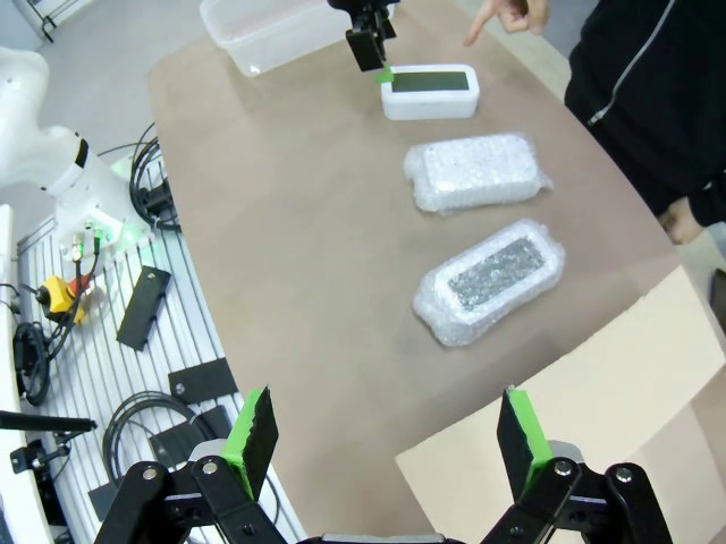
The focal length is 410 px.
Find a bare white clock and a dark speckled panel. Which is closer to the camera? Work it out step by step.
Bare white clock: at (430, 90), depth ≈ 52.1 cm
Dark speckled panel: at (490, 280), depth ≈ 42.2 cm
Compare the depths: 42.2 < 52.1
Answer: dark speckled panel
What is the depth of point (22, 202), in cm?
180.5
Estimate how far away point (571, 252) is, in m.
0.474
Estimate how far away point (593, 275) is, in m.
0.461
